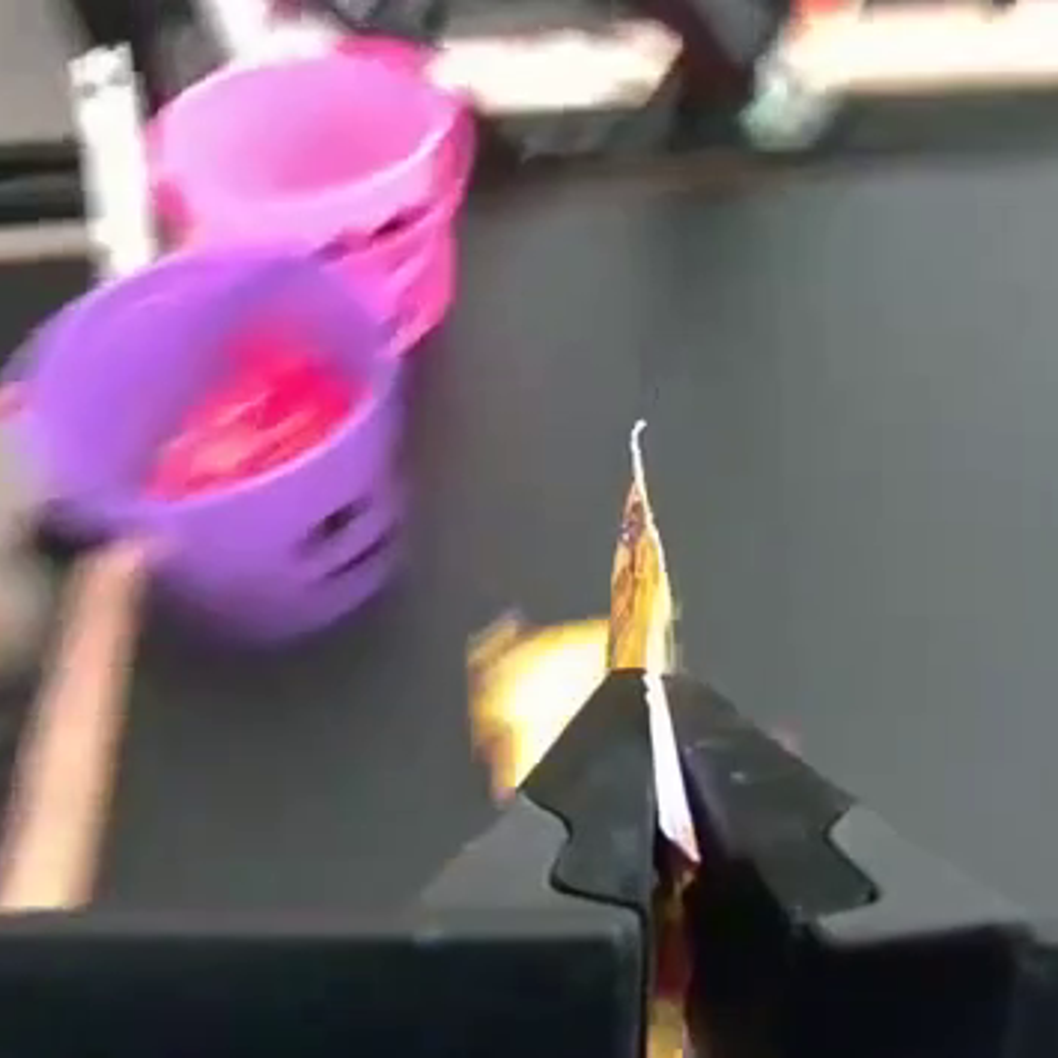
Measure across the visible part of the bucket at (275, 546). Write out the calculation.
Physical span ≈ 16.8 cm
Opposite edges: (132, 274), (335, 618)
Apparent span = √((335 - 132)² + (618 - 274)²) = 399 px
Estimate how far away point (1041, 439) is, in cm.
48.6
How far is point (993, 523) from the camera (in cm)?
45.5
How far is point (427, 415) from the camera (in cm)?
50.8
